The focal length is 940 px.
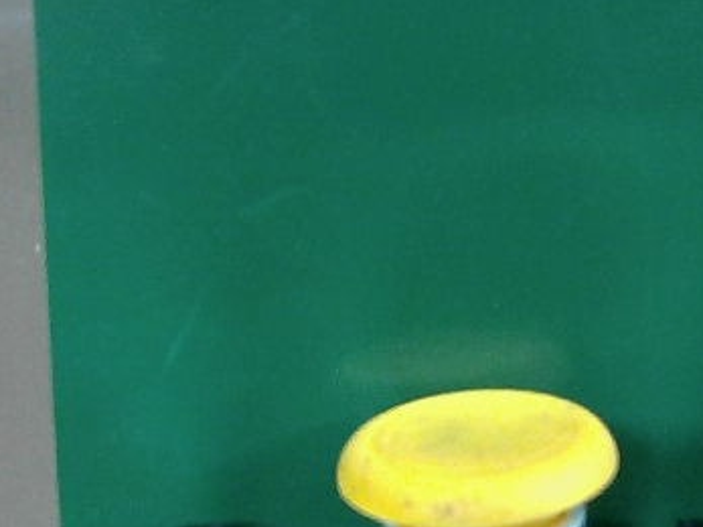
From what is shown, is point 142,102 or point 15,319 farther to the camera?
point 15,319

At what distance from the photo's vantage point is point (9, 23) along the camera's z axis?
20.6 centimetres

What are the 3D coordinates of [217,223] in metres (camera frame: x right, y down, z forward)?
(-0.020, -0.006, 0.139)

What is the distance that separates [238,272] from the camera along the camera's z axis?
0.141 metres

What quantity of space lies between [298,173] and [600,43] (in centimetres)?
4.7

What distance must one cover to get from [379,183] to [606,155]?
0.110 feet

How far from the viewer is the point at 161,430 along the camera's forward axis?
0.481 ft

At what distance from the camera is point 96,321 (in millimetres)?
143

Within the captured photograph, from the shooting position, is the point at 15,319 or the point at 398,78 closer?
the point at 398,78

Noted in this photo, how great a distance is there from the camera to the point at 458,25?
5.19 inches

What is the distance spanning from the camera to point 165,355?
14.4 cm

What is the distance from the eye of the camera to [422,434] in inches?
5.31

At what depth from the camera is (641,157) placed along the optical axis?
0.135 m

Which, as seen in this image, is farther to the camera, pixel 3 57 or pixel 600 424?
pixel 3 57

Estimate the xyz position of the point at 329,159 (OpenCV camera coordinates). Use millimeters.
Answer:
(-3, -15, 137)

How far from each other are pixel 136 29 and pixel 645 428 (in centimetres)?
9.6

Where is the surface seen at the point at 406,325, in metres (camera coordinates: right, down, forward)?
(0.008, 0.009, 0.141)

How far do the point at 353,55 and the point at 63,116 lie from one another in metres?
0.043

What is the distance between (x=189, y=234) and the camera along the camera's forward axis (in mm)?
140

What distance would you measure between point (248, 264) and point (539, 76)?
0.051 metres

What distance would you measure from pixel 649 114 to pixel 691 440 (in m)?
0.051
